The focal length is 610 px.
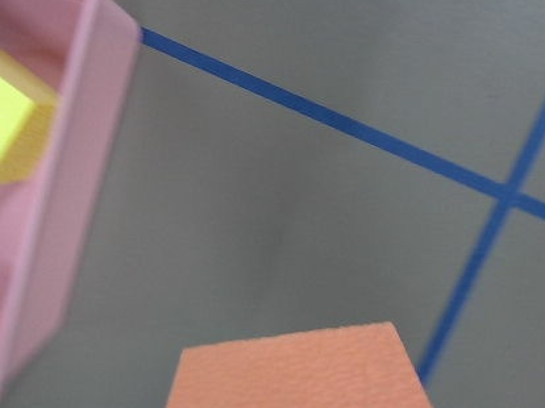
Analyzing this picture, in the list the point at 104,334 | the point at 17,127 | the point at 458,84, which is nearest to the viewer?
the point at 17,127

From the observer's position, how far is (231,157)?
392 millimetres

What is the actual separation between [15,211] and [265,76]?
193 millimetres

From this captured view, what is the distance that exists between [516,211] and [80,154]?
266 millimetres

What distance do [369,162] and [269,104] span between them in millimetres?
73

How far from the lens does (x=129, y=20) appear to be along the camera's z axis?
365 mm

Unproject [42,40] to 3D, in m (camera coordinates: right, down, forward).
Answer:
(-0.151, -0.108, 0.391)

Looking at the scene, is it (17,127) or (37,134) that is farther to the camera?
(37,134)

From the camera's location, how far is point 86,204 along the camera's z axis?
1.284ft

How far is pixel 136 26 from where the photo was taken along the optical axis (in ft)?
1.241

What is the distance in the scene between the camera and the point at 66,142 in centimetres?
32.3

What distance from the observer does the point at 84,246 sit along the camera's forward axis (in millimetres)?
410

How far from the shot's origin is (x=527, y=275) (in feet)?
1.262

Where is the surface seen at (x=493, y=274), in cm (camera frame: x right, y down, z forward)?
(13.8, 4.4, 38.7)

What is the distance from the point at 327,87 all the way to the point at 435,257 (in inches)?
5.00

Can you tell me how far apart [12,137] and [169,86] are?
0.101 metres

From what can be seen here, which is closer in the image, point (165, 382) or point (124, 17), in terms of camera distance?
point (124, 17)

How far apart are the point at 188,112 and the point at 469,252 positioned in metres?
0.199

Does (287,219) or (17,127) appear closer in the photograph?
(17,127)

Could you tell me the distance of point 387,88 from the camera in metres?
0.377

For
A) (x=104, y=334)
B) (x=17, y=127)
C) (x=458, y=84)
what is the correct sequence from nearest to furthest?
(x=17, y=127), (x=458, y=84), (x=104, y=334)

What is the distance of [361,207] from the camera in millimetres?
389

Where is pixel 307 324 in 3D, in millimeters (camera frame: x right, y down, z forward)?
(23, 79, 402)
